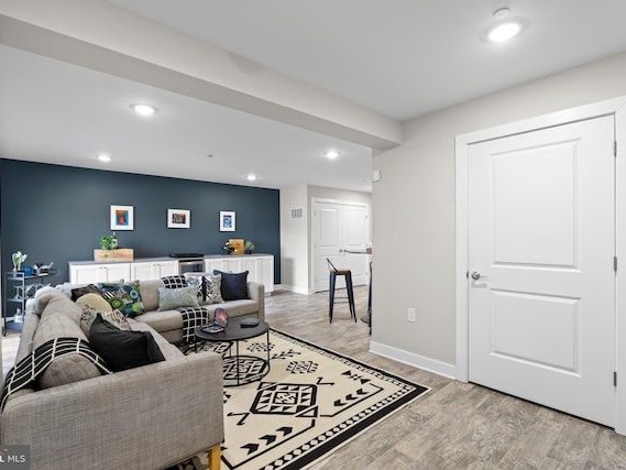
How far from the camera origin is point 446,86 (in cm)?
250

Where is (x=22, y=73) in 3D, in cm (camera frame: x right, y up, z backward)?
(-201, 112, -219)

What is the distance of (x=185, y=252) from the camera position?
6244 mm

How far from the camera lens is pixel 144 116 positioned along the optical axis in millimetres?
3005

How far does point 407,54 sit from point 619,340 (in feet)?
7.33

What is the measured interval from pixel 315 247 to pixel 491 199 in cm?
482

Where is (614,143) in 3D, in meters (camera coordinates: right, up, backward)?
(1.90, 0.58, -2.09)

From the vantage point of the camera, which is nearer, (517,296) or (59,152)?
(517,296)

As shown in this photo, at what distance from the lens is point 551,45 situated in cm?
197

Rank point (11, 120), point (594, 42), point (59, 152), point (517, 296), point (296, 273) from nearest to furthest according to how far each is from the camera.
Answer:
point (594, 42)
point (517, 296)
point (11, 120)
point (59, 152)
point (296, 273)

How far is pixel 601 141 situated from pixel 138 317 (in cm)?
430

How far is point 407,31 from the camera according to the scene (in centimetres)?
181

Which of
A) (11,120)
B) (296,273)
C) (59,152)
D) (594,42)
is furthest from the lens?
(296,273)

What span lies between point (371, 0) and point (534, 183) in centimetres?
175

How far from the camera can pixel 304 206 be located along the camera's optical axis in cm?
708

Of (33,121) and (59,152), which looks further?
(59,152)

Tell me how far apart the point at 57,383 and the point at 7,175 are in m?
4.74

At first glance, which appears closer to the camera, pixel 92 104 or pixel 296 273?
pixel 92 104

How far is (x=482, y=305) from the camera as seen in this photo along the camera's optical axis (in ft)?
8.78

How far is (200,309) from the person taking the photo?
3.76m

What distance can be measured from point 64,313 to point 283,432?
1.75 meters

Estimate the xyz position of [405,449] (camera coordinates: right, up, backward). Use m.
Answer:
(0.54, -1.25, -1.91)

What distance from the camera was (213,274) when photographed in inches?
175
